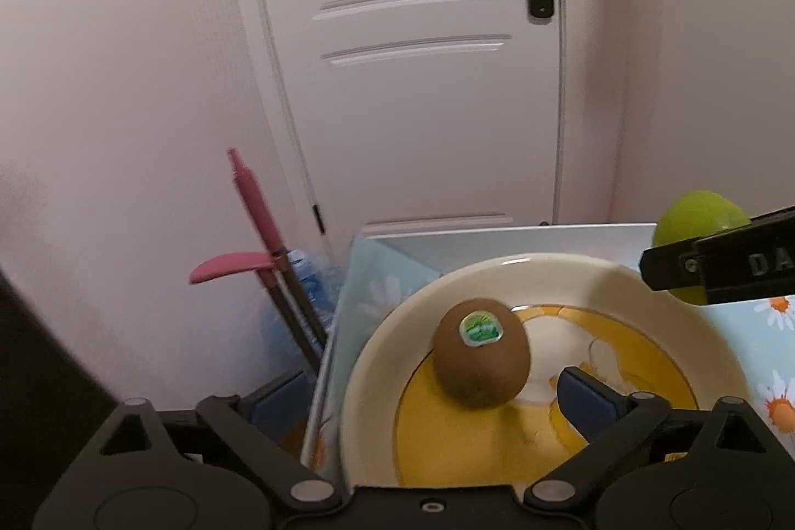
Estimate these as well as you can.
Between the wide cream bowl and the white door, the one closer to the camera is the wide cream bowl.
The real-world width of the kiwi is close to 0.048 meters.
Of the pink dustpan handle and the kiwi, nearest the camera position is the kiwi.
